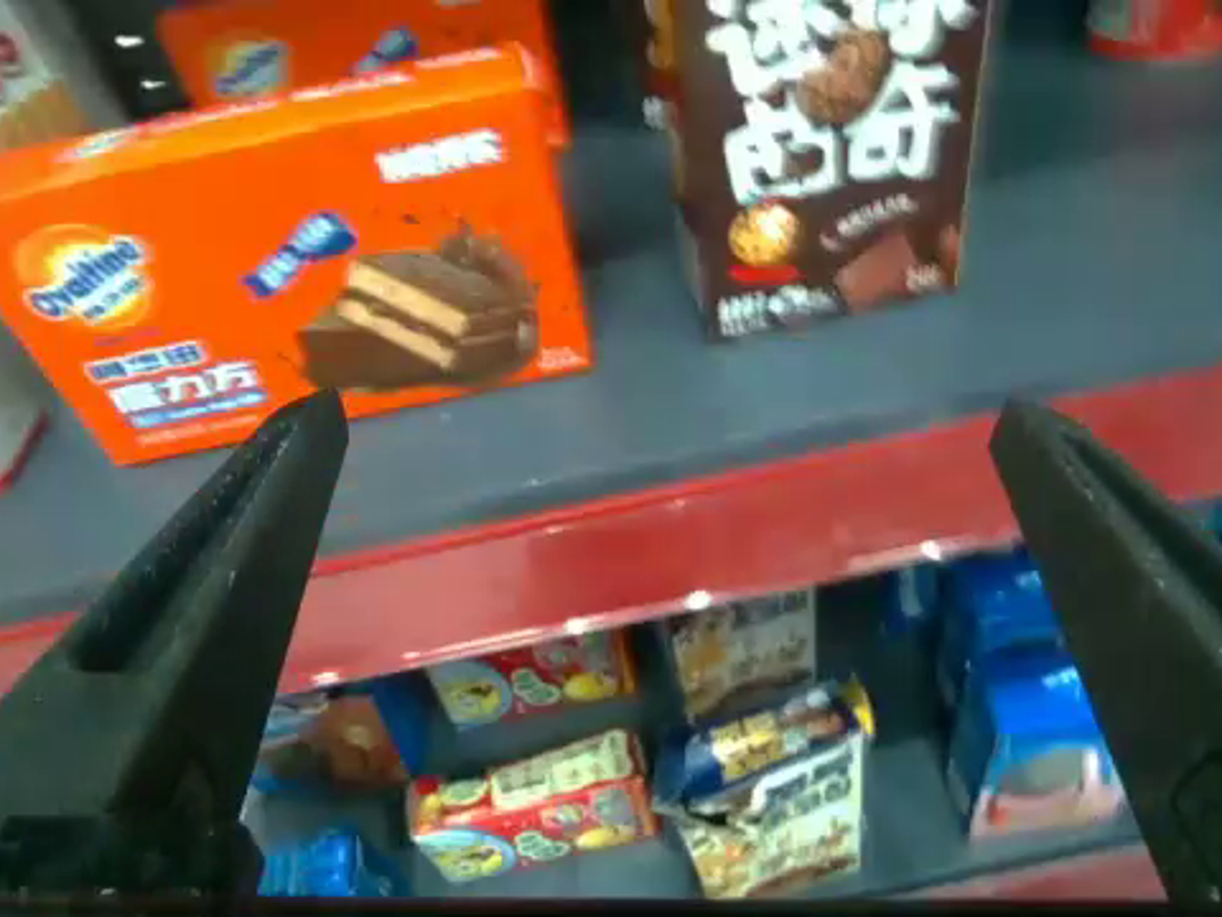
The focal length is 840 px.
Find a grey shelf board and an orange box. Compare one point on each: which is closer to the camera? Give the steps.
Grey shelf board: at (1190, 243), depth ≈ 30.1 cm
Orange box: at (238, 255), depth ≈ 24.6 cm
Depths: 24.6 < 30.1
Answer: orange box
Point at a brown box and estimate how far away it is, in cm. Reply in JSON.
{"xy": [826, 87], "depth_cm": 24.2}
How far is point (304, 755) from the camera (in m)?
0.54
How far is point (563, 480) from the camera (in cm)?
25.5
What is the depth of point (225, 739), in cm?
8.6
